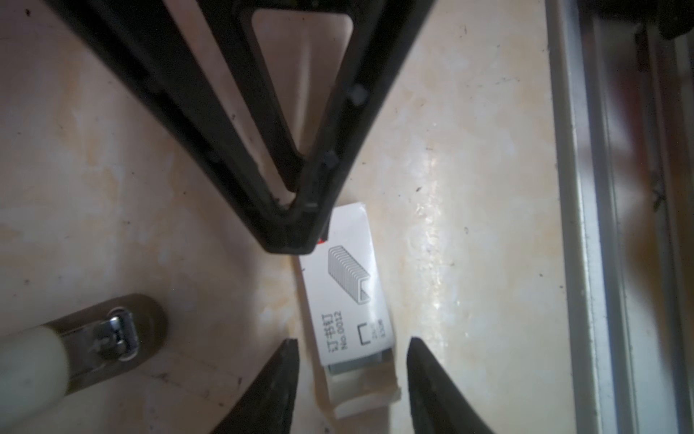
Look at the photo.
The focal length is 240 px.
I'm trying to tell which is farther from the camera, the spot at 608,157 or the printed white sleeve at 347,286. the spot at 608,157
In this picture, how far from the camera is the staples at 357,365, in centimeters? 9.4 cm
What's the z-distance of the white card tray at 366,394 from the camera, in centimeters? 9.3 cm
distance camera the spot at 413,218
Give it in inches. 4.5 in
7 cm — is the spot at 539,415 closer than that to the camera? no
